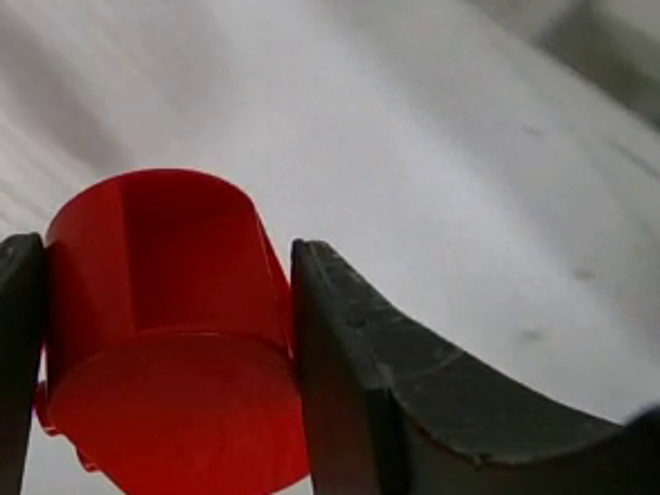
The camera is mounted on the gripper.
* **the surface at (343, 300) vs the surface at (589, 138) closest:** surface at (343, 300)
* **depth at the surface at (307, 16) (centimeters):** 19
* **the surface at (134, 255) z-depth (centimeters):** 14
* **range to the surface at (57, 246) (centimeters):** 15
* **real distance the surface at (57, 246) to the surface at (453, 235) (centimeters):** 14
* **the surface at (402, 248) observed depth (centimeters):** 25
